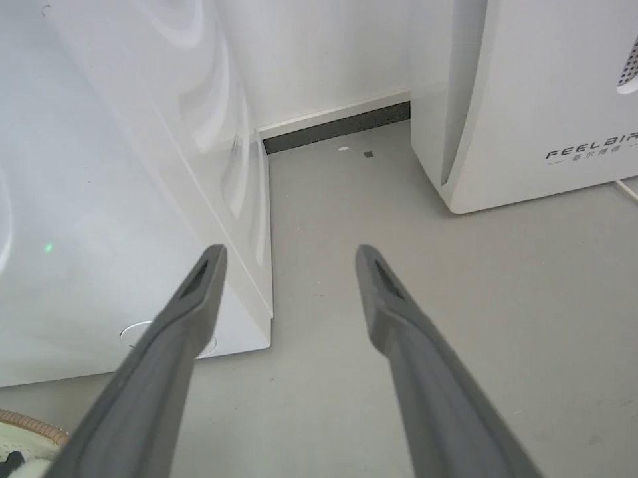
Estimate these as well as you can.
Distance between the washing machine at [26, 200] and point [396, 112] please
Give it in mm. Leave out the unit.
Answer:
710
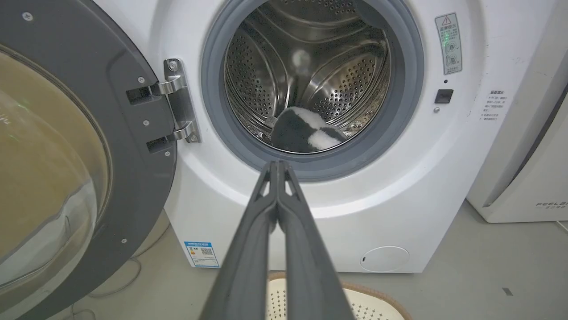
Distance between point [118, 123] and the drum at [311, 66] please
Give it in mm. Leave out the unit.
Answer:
556
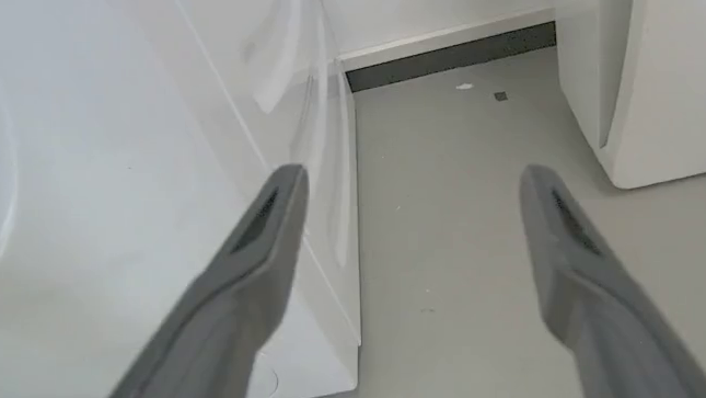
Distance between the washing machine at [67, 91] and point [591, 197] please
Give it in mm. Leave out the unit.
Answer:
524
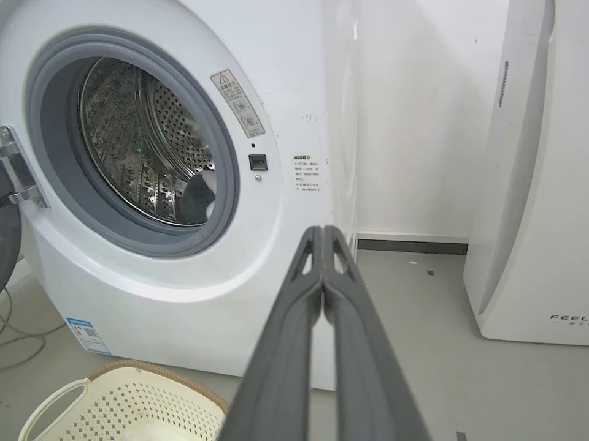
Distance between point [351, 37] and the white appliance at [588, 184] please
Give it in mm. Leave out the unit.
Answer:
475
